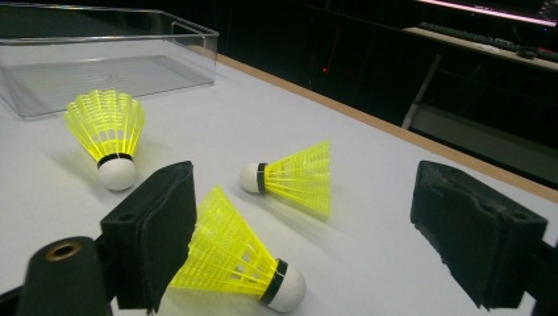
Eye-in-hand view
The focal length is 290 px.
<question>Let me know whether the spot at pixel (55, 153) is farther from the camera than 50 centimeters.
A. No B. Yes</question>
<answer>A</answer>
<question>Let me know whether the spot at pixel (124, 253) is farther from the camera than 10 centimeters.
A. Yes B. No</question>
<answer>B</answer>
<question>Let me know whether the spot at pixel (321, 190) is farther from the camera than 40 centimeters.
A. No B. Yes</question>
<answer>A</answer>
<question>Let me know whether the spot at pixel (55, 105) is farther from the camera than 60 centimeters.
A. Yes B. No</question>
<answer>B</answer>
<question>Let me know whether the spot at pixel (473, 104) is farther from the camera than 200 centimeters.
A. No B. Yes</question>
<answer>A</answer>
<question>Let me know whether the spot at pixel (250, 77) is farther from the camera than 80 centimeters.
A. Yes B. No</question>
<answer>B</answer>
